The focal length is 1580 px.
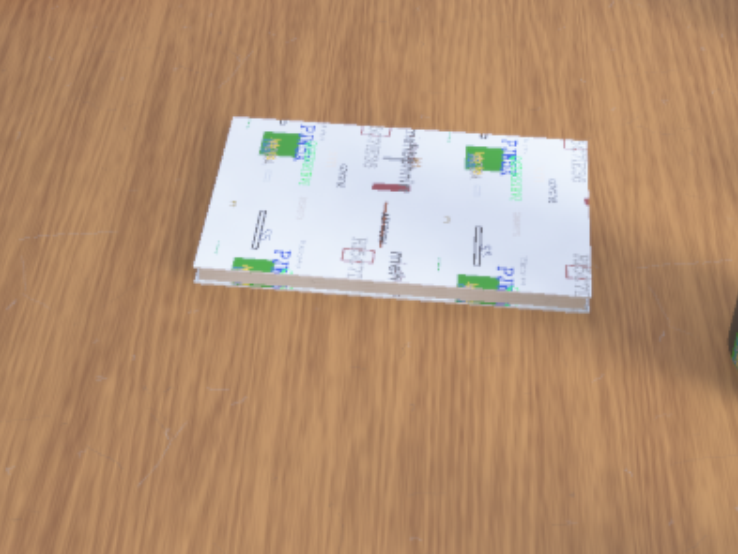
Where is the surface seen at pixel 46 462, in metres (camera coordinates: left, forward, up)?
(0.125, 0.606, -0.072)

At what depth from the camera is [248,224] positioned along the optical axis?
2.330 feet

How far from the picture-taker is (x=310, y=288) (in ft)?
2.264

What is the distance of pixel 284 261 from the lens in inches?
27.17

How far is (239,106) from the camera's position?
0.801m

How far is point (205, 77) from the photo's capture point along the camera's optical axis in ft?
2.691

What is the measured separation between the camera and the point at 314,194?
2.392ft

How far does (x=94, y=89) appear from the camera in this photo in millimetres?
809

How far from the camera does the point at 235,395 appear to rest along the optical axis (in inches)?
25.13
